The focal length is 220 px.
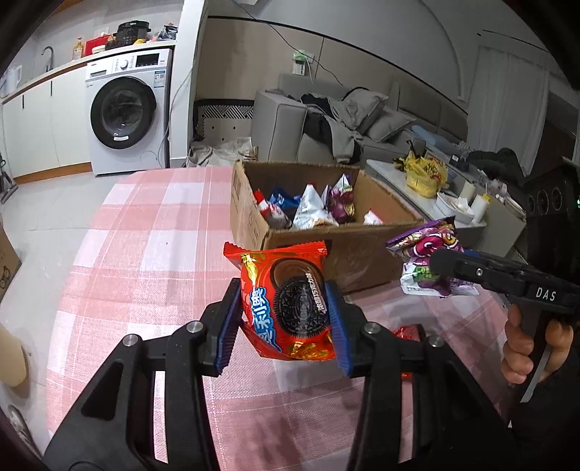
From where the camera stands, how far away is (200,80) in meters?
1.91

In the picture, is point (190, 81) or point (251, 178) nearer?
point (251, 178)

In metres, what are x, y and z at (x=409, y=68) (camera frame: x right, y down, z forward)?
(1.884, -2.388, 2.245)

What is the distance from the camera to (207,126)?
2.23 m

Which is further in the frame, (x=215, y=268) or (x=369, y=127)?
(x=369, y=127)

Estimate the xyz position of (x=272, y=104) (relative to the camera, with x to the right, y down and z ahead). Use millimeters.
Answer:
(-80, -956, 1512)

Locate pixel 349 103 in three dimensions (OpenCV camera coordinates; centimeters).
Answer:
(69.9, -132.2, 200.0)

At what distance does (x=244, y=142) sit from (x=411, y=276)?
244.2 centimetres

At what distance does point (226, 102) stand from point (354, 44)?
1.77 m

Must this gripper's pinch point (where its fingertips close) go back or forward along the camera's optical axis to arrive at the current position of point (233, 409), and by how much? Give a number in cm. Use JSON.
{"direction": "forward", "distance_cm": 4.5}

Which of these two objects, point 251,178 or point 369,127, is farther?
point 369,127

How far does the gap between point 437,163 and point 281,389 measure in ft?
5.49

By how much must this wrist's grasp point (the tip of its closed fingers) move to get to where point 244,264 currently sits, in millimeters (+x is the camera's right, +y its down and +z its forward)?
(-22, -14, -2)

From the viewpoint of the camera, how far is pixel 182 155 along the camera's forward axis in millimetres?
1616

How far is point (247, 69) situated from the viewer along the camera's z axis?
197.9 centimetres

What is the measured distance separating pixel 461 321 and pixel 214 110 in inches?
102.98

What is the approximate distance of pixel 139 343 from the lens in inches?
2.48

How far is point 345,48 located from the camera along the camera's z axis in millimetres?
1981

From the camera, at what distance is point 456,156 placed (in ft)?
4.62

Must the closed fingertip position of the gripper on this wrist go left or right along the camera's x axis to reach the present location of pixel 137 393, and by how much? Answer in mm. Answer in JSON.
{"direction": "left", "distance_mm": 46}

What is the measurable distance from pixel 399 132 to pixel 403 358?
2713 mm

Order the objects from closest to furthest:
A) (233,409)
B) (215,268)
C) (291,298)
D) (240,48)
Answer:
(291,298), (233,409), (215,268), (240,48)

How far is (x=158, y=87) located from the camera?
3.947 feet

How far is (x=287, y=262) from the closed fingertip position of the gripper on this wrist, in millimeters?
16

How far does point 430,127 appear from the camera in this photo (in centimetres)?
286.1

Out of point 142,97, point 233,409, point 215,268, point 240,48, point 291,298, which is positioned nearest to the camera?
point 291,298

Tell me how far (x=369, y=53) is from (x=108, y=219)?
320.0cm
